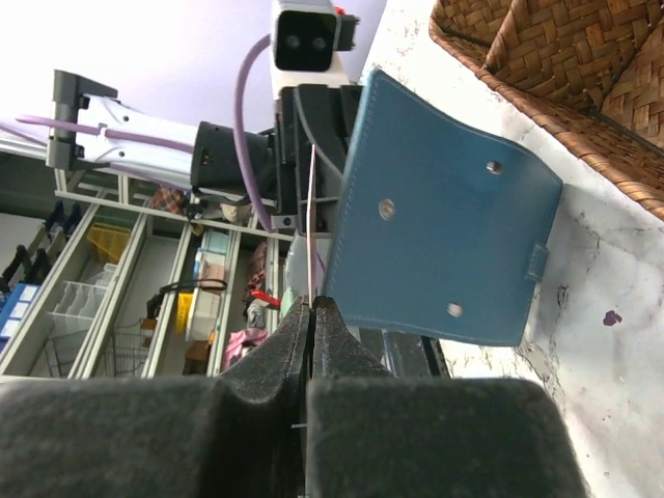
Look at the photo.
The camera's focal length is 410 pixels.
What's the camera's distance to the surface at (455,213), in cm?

20.0

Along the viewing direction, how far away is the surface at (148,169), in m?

0.403

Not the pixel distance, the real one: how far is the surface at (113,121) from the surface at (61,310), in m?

2.280

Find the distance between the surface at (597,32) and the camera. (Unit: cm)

20.6

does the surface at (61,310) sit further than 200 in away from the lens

No.

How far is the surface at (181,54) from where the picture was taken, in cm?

74.8

